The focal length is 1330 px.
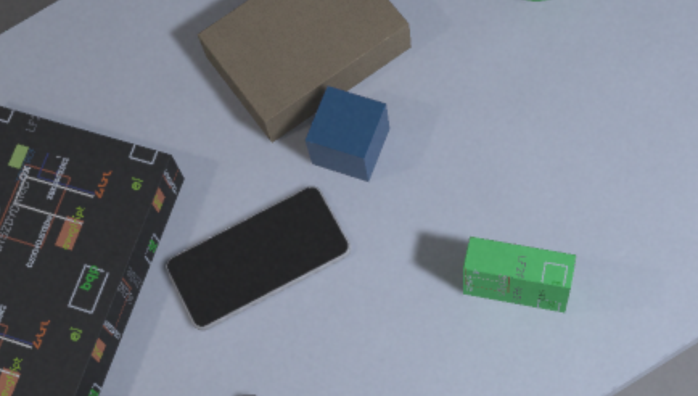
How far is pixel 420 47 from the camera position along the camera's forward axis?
1.230 meters

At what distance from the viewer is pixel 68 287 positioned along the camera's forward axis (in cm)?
111.4

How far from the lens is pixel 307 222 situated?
116.9 centimetres

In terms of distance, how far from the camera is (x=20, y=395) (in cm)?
108.4

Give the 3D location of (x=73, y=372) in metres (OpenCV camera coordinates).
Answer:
(-0.229, 0.145, 1.087)

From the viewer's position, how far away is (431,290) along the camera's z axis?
3.757 feet

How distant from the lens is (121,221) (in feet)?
3.713

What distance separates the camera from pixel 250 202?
119.0 cm

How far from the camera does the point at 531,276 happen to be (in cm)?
106.8

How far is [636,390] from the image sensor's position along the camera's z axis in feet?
5.792
